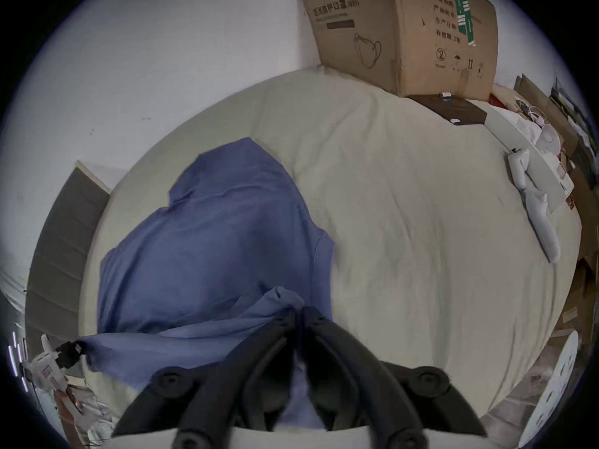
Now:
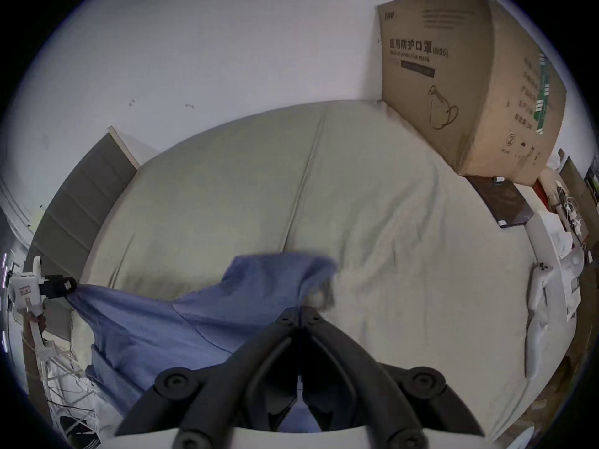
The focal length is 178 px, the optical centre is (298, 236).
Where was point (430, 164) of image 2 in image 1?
[368, 94]
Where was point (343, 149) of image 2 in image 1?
[285, 104]
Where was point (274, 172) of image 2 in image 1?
[227, 138]
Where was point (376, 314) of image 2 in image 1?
[339, 204]
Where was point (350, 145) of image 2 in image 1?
[291, 100]
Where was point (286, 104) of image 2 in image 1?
[232, 91]
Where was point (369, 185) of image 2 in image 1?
[311, 119]
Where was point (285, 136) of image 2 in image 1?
[234, 113]
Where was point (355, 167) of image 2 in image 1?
[297, 112]
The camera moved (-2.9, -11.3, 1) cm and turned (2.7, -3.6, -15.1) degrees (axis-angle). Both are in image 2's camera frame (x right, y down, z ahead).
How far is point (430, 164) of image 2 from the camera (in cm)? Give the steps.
In image 1: (368, 94)
Lens distortion: too large to triangulate
Depth ~ 33.0 cm
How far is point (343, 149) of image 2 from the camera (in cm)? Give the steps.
In image 1: (285, 104)
Lens distortion: too large to triangulate
Depth ~ 39.5 cm
